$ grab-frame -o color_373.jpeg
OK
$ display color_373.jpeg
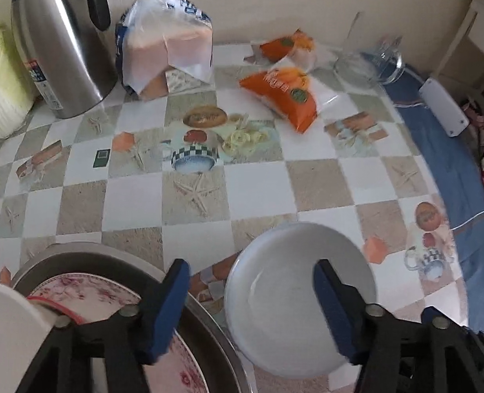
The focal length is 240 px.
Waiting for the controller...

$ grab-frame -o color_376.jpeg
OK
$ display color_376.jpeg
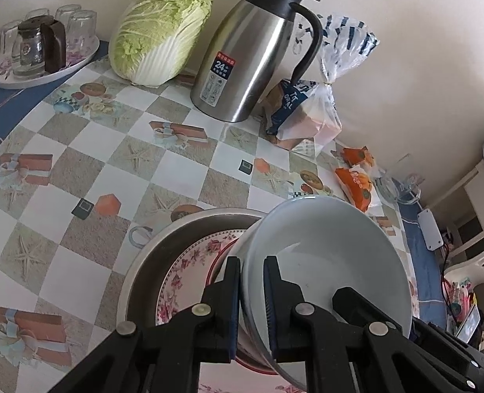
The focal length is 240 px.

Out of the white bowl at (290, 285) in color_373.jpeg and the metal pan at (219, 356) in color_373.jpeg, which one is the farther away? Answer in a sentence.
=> Given the white bowl at (290, 285) in color_373.jpeg and the metal pan at (219, 356) in color_373.jpeg, the farther one from the lens is the white bowl.
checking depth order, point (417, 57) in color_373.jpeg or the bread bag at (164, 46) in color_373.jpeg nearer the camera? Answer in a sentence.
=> Comparing point (417, 57) in color_373.jpeg with the bread bag at (164, 46) in color_373.jpeg, the nearer to the camera is the bread bag at (164, 46) in color_373.jpeg.
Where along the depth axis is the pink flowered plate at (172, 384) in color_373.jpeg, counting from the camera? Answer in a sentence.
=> The z-distance from the camera to the pink flowered plate at (172, 384) in color_373.jpeg is 135 mm.
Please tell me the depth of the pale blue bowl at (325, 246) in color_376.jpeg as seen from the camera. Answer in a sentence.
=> The estimated depth of the pale blue bowl at (325, 246) in color_376.jpeg from the camera is 156 mm.
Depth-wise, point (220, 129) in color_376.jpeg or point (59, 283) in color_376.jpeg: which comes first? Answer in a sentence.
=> Of point (220, 129) in color_376.jpeg and point (59, 283) in color_376.jpeg, the shallower in depth is point (59, 283) in color_376.jpeg.
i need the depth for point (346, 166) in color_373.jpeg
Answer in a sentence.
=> Seen from the camera, point (346, 166) in color_373.jpeg lies at a depth of 264 mm.
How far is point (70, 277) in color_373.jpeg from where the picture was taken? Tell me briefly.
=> The depth of point (70, 277) in color_373.jpeg is 141 mm.
